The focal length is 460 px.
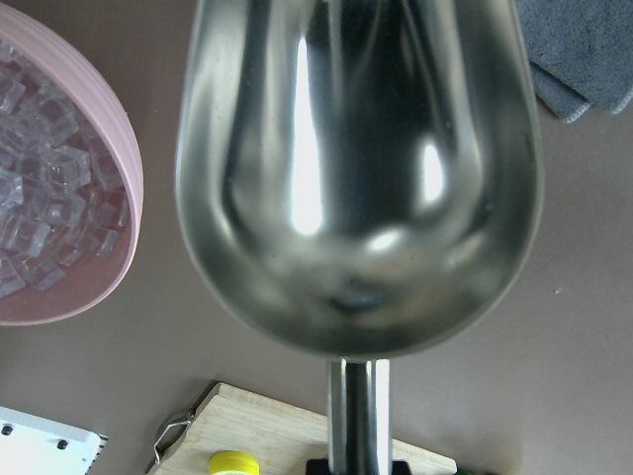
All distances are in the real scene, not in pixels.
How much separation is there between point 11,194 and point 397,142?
25.6cm

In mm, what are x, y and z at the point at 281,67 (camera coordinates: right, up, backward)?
(-12, 56, -153)

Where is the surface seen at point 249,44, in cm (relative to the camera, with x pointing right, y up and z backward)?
(-2.3, 6.5, -15.4)

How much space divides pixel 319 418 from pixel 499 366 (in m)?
0.203

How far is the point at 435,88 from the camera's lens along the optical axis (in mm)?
159

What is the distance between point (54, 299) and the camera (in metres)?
0.297

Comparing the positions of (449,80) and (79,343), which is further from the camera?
(79,343)

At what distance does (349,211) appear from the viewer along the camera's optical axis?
0.146 meters

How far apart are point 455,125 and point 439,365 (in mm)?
363

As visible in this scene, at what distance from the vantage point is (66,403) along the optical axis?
0.501 m

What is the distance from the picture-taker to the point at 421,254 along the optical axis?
148 mm

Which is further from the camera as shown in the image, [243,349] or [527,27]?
[243,349]

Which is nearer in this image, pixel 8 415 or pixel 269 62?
pixel 269 62

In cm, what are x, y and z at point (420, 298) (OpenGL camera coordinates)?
(3.2, -1.9, -14.3)

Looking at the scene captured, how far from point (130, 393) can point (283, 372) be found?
17.0cm

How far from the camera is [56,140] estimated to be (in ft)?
0.890

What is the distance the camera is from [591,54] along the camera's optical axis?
281mm

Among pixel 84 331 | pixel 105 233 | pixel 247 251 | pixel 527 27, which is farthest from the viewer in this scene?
pixel 84 331

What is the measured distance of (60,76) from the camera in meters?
0.201

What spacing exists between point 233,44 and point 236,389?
1.322ft

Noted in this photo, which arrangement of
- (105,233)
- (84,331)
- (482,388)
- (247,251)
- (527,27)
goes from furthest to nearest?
(482,388)
(84,331)
(105,233)
(527,27)
(247,251)

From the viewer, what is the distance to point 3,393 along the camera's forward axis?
1.608 feet
